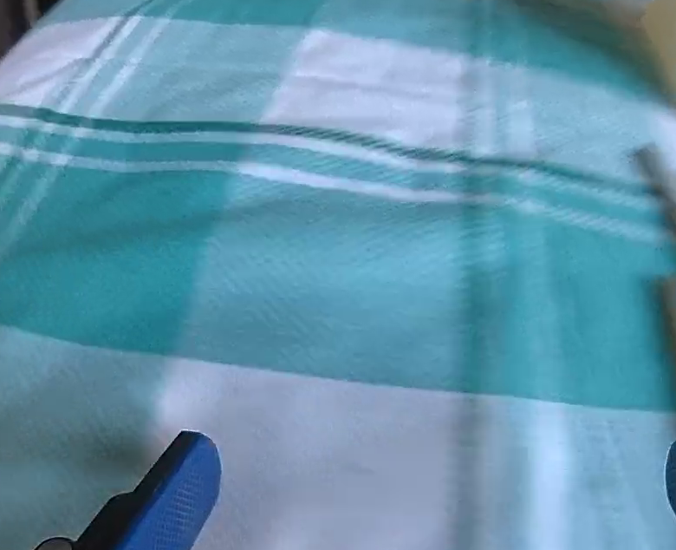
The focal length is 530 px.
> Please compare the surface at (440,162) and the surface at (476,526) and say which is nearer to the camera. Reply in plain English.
Of the surface at (440,162) and the surface at (476,526), the shallower in depth is the surface at (476,526).
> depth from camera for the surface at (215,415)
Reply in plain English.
The surface at (215,415) lies at roughly 13.2 centimeters from the camera.
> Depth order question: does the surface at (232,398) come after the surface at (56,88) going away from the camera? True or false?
False
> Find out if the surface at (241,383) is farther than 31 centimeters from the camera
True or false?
False
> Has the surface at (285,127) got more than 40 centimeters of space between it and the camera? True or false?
False
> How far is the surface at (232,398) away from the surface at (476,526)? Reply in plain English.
distance from the surface at (232,398) to the surface at (476,526) is roughly 6.9 centimeters
